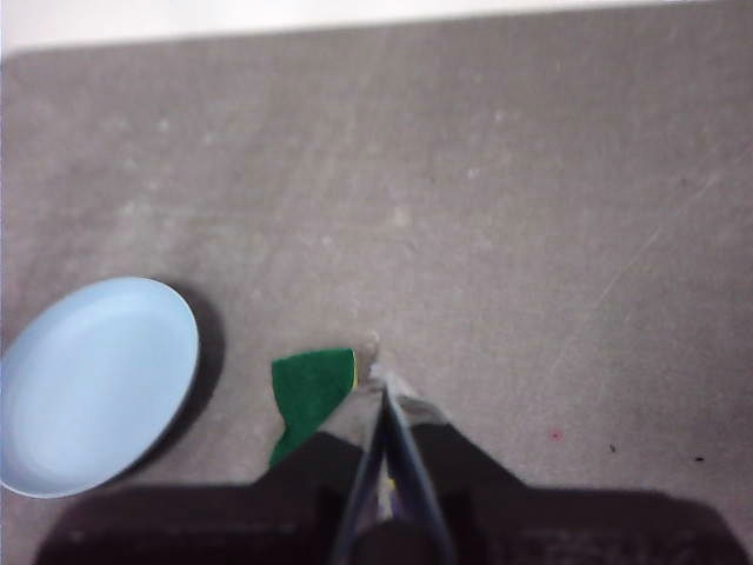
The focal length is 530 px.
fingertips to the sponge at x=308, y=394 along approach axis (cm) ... 22
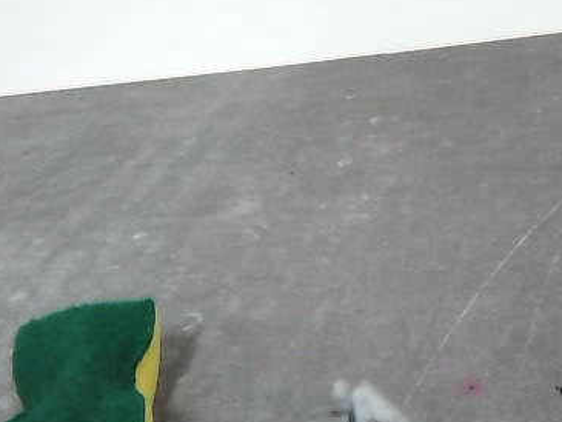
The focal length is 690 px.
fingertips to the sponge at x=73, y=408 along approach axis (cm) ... 13
